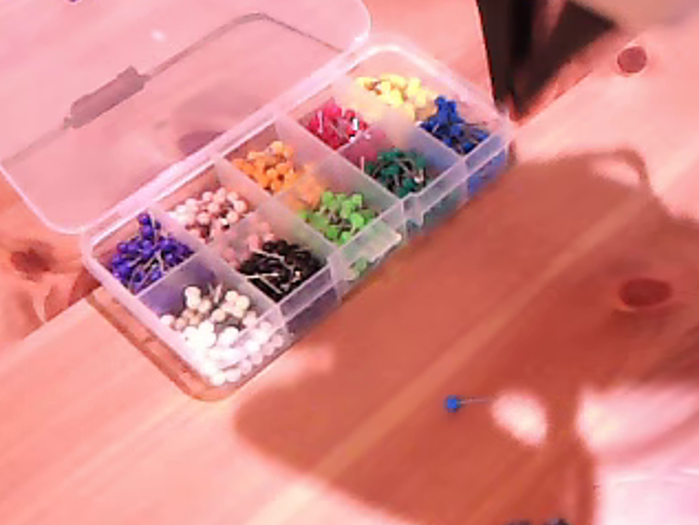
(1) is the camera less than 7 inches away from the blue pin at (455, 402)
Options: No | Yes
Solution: No
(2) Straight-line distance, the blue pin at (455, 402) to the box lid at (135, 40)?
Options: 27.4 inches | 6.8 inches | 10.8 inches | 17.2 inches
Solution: 6.8 inches
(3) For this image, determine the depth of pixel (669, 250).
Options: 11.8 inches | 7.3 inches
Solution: 11.8 inches
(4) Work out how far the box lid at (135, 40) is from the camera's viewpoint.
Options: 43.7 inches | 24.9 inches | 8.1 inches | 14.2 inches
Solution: 14.2 inches
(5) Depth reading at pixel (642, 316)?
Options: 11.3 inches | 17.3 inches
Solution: 11.3 inches
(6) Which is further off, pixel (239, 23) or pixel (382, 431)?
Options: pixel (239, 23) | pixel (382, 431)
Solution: pixel (239, 23)
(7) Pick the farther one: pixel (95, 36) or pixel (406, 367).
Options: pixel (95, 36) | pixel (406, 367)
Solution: pixel (95, 36)
